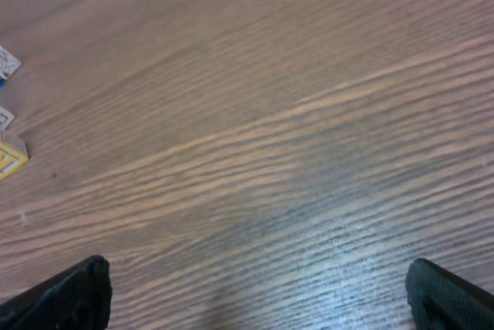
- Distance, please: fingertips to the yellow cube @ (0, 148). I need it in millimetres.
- ~267 millimetres
